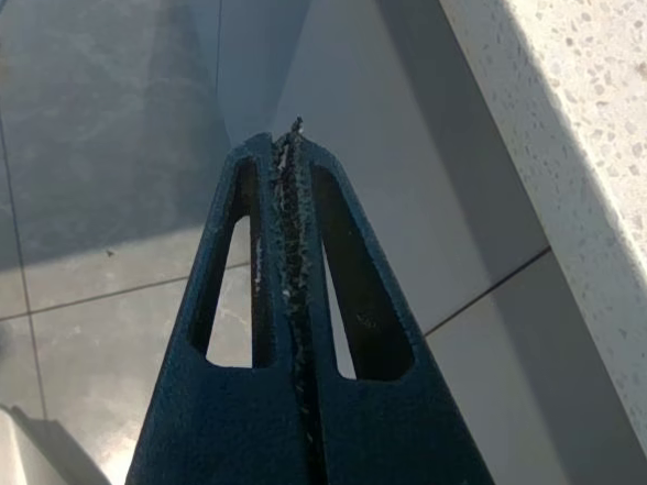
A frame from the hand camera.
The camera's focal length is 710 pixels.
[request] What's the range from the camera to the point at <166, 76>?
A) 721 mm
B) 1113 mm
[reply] B
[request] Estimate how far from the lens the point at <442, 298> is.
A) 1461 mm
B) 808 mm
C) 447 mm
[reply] C
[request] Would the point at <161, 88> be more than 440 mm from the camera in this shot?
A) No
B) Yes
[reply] B
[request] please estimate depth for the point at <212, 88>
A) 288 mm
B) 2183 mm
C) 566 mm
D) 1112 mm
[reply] D
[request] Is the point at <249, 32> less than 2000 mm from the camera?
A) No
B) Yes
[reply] B
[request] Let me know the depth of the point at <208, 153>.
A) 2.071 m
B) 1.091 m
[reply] B
